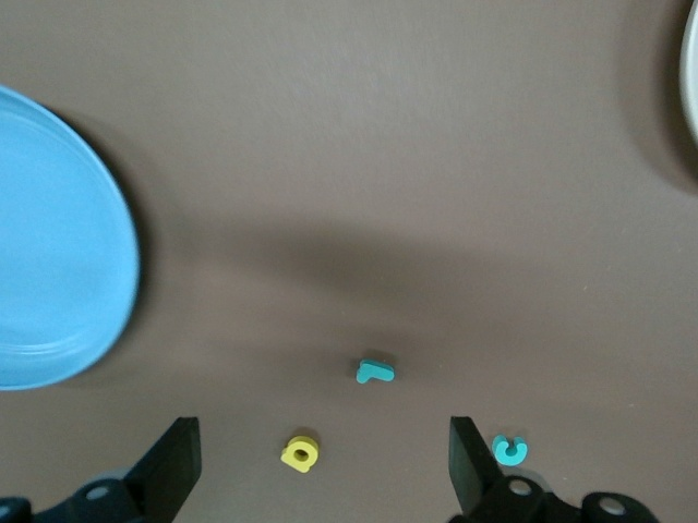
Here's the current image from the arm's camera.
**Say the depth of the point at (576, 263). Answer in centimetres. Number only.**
29.1

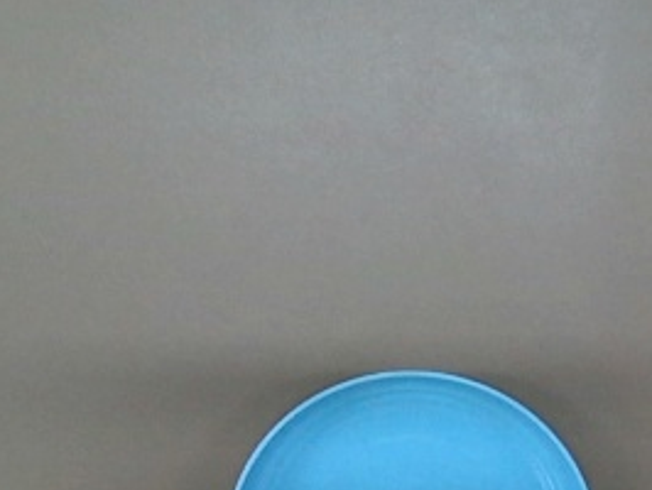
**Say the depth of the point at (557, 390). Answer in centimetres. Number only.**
49.9

